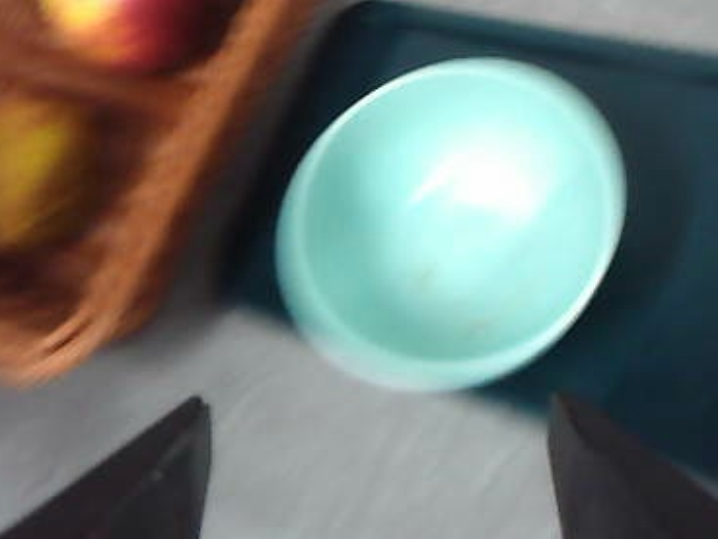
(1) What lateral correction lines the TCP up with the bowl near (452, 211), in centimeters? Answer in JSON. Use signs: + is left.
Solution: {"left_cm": -3.2}
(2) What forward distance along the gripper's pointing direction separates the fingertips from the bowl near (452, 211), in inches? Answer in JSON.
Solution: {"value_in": 9.4}
